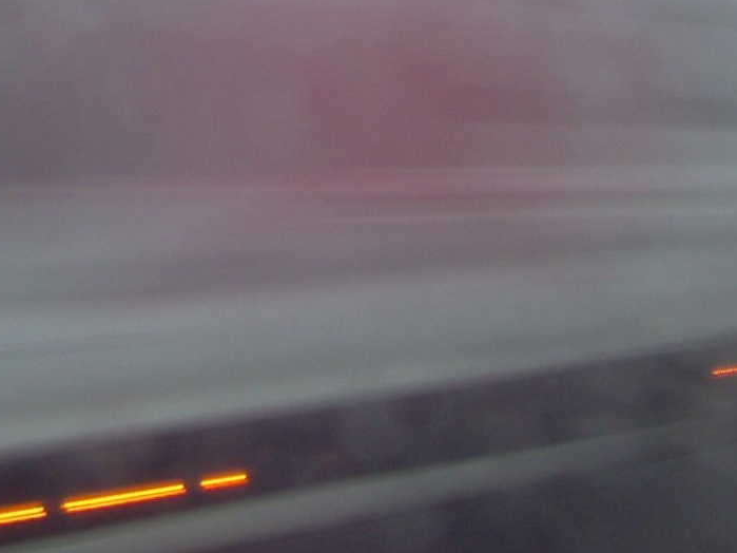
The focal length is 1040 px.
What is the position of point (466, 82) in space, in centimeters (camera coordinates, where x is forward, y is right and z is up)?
(333, 31, 60)

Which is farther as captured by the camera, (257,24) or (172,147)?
(257,24)

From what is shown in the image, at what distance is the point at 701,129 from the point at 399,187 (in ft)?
4.47

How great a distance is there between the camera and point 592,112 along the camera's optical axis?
3619 millimetres

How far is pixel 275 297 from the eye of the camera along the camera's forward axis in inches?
116

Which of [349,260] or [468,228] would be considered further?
[468,228]

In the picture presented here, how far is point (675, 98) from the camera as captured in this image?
3849 mm

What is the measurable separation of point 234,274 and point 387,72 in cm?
133

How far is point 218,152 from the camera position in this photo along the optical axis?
2.70m

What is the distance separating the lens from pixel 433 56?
3.27 metres

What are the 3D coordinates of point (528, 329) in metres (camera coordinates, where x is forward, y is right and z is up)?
(3.49, 0.52, -0.16)

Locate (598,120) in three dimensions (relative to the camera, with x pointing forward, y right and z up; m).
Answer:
(3.63, 0.80, 0.52)

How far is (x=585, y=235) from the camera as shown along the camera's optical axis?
11.8 ft

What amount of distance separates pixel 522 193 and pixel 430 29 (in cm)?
61

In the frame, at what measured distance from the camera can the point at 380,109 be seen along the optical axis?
3256 millimetres

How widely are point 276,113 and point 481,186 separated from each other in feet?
3.41

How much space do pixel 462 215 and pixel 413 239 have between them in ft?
0.68

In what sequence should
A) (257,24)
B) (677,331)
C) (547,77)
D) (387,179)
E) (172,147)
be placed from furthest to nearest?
(677,331), (547,77), (387,179), (257,24), (172,147)

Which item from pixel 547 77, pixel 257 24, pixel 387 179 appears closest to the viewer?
pixel 257 24

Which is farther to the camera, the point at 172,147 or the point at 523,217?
the point at 523,217

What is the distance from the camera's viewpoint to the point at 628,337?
377 cm

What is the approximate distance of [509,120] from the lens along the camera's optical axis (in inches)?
135

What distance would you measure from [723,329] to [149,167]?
7.83 feet
